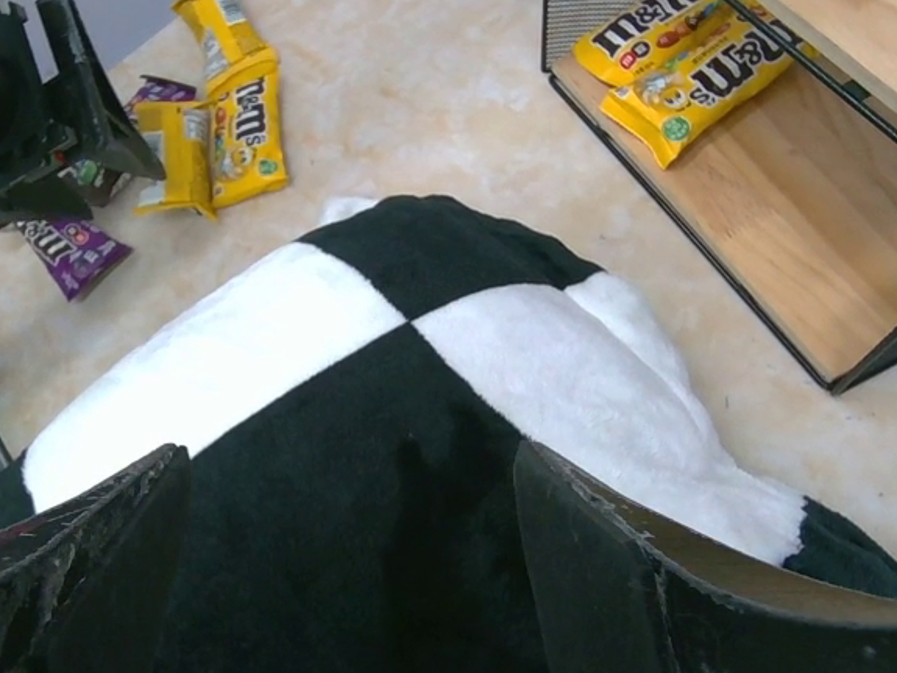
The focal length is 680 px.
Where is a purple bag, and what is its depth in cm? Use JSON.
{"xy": [78, 250], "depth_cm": 51.9}
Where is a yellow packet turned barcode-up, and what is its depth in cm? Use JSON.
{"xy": [173, 122], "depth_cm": 53.3}
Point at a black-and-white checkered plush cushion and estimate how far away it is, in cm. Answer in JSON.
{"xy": [421, 341], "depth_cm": 26.2}
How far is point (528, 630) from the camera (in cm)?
19.0
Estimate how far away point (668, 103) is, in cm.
42.3
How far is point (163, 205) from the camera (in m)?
0.496
